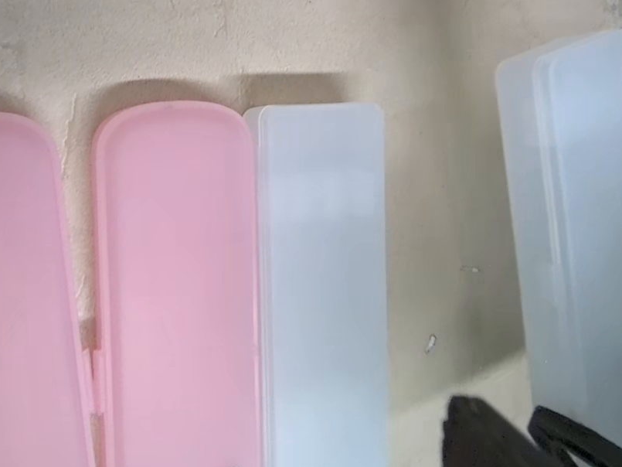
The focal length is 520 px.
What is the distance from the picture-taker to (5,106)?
18.8 cm

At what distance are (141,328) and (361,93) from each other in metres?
0.163

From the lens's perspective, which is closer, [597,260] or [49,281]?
[49,281]

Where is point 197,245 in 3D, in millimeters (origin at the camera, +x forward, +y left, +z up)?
(233, 52, -5)

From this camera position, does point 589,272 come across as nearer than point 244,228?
No

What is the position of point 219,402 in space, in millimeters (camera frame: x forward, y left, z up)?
(251, 44, -71)

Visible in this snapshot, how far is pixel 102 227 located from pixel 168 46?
82 mm

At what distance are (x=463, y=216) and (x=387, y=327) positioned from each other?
0.079m

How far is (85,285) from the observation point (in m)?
0.223

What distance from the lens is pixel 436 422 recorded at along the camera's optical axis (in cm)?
35.9

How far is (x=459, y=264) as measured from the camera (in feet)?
1.140

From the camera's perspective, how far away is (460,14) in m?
0.318

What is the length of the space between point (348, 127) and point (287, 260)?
0.222 feet

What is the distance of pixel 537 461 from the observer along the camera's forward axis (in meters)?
0.093

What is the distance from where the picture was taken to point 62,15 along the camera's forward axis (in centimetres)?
19.3

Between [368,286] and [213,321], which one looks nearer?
[213,321]

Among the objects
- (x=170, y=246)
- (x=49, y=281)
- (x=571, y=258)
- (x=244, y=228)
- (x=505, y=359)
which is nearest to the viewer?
(x=49, y=281)

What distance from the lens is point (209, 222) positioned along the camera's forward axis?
235mm

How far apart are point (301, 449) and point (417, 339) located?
99 millimetres

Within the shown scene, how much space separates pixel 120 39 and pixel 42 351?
12.6cm

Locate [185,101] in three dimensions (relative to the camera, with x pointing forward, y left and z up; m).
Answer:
(0.232, 0.059, 0.058)

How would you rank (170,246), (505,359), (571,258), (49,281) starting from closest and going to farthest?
(49,281) < (170,246) < (571,258) < (505,359)

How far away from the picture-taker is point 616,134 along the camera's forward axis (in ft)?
0.957
